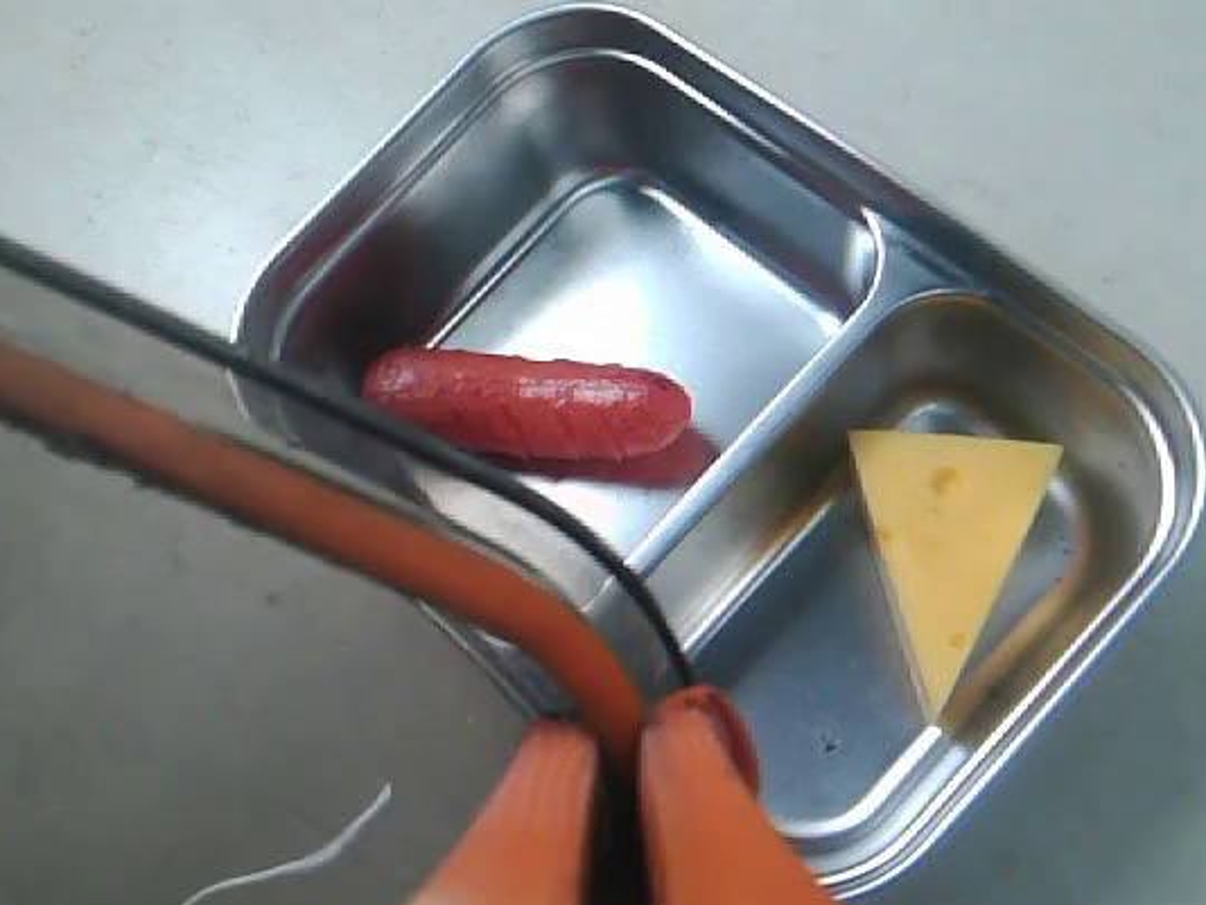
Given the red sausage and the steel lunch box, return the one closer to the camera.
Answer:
The steel lunch box
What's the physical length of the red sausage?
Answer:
0.094m
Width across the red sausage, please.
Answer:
0.028m
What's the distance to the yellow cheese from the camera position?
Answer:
0.270m
